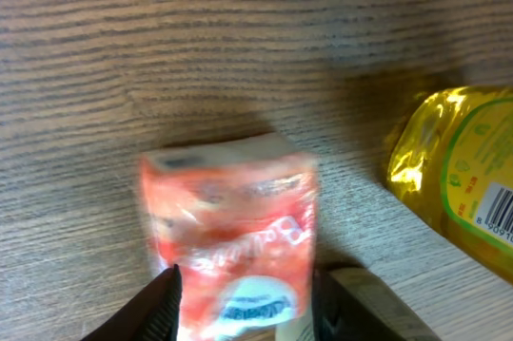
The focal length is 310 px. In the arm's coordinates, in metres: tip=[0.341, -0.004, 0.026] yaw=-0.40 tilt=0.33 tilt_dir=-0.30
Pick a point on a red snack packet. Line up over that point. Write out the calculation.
Red snack packet: pixel (228, 191)
Spot straight below the gripper: (231, 252)
Offset right in the picture ≈ 0.000 m
Offset up in the picture ≈ 0.023 m
Picture right, in the arm's axes = (cos(yaw), sin(yaw)) = (cos(-0.40), sin(-0.40)) = (0.921, -0.389)
Picture up, in the arm's axes = (-sin(yaw), cos(yaw)) = (0.389, 0.921)
Move = offset right · picture right + offset up · picture up = 0.000 · (0.921, -0.389) + 0.023 · (0.389, 0.921) = (0.009, 0.021) m
Goal = tip + move = (0.341, -0.004) + (0.009, 0.021) = (0.350, 0.017) m
Distance to move = √(0.009² + 0.021²) = 0.023 m
Lined up before moving (within 0.02 m)? 0.023 ≥ 0.02, so no
